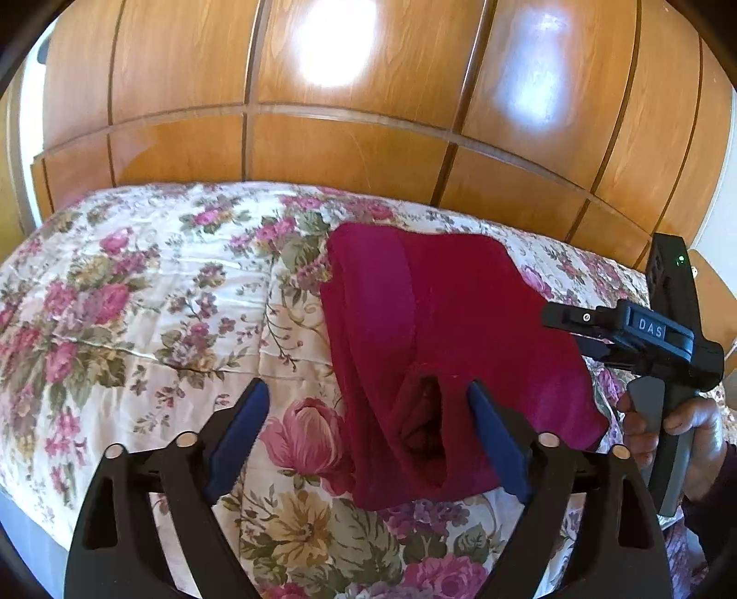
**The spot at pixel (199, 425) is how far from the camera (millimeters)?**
It's 152 mm away.

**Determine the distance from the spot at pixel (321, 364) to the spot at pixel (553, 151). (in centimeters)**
62.1 cm or so.

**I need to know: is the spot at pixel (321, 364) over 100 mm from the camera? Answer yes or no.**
yes

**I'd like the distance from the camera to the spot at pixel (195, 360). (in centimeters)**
The camera is 18.9 cm from the spot at pixel (195, 360).

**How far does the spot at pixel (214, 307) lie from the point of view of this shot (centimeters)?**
About 23.4 cm.

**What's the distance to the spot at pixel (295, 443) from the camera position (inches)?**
Maybe 6.4 in.

